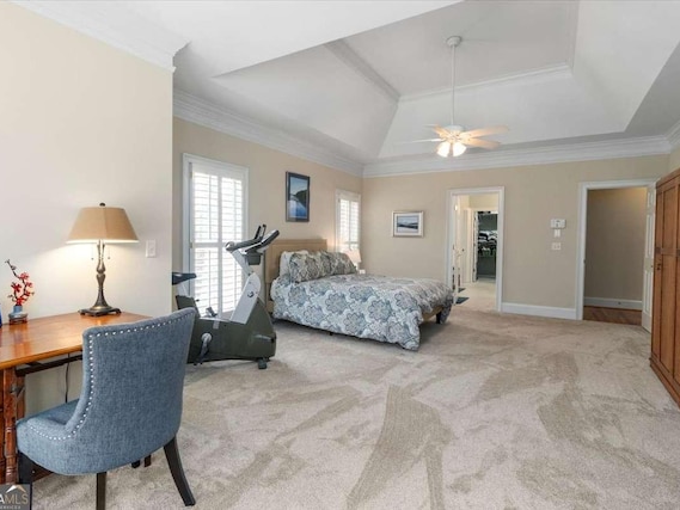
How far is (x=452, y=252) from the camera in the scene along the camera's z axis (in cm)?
709

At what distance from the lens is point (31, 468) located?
1690 millimetres

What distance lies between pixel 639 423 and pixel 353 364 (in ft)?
7.50

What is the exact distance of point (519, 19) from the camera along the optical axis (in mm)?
3719

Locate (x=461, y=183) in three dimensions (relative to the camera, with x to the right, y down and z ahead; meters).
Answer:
(2.23, -1.31, 6.87)

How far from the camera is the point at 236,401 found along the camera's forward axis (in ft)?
9.48

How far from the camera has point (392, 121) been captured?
20.3 ft

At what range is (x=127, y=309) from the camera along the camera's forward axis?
9.18ft

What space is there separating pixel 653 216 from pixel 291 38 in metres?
5.26

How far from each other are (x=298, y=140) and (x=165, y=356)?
4684 mm

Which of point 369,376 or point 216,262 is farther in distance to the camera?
point 216,262

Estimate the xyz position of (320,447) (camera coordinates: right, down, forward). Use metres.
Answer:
(-0.12, 1.19, 2.30)

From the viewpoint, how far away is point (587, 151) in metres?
5.91

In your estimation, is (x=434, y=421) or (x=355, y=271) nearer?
(x=434, y=421)

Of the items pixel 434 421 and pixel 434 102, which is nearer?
pixel 434 421

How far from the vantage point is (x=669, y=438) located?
2.46m

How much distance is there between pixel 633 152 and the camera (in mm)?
5654

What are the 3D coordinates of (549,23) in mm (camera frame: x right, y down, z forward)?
(2110, -2341, 3791)

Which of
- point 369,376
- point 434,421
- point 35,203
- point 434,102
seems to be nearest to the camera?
point 35,203

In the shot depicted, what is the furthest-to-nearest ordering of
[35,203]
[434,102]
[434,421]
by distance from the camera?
[434,102]
[434,421]
[35,203]

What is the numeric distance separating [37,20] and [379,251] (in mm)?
6198

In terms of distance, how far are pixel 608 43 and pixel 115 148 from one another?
14.5 feet

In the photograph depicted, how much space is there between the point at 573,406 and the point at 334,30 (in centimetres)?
340
